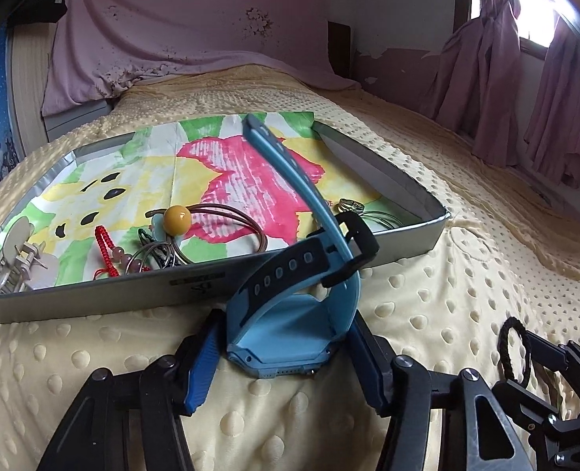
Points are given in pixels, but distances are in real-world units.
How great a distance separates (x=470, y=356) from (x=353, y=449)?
0.08m

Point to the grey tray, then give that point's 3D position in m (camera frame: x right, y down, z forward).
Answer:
[131, 289], at (-0.067, 0.022, 0.086)

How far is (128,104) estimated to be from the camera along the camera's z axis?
0.67 metres

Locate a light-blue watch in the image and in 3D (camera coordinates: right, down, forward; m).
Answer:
[289, 333], at (0.000, 0.043, 0.101)

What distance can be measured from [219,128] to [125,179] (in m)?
0.14

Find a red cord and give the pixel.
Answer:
[103,243]

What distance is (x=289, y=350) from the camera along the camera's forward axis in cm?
9.5

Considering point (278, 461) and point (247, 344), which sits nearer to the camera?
point (278, 461)

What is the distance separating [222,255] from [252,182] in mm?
97

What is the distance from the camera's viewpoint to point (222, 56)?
36.59 inches

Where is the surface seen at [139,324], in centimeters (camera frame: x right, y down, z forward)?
(-7.1, 4.1, 9.4)

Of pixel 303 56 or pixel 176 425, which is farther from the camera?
pixel 303 56

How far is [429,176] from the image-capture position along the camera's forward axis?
0.28m

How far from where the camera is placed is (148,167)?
0.23 meters

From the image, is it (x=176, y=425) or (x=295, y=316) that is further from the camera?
(x=295, y=316)

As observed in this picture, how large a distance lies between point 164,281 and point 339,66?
177.9 centimetres

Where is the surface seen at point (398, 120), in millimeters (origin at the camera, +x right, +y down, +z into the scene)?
(434, -467, 828)

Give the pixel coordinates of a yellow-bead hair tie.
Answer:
(177,218)

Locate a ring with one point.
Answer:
(350, 204)

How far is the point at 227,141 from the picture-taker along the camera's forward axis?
27.6 cm

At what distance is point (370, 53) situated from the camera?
1204 millimetres

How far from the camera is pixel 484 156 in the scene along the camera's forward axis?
59.3 centimetres
